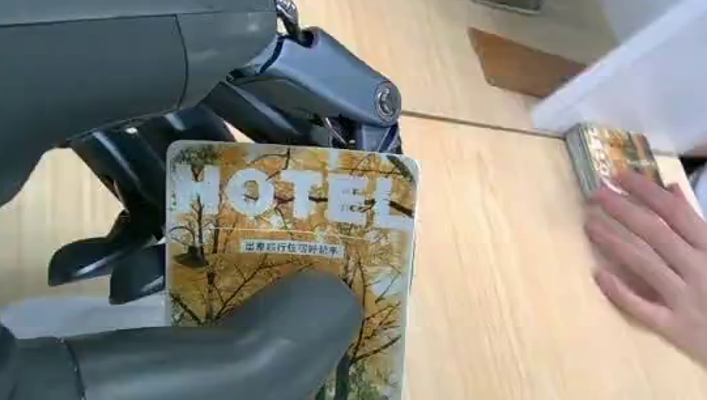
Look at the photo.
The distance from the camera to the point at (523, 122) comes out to 15.5 in.
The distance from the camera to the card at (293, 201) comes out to 4.9 in.
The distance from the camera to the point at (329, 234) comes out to 4.9 in.
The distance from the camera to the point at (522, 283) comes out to 12.6 in.
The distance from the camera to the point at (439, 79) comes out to 14.3 in.
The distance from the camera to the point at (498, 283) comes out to 12.2 in.
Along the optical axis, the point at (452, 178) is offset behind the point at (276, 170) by 8.0 in.
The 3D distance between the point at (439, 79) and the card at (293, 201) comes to 10.3 in.
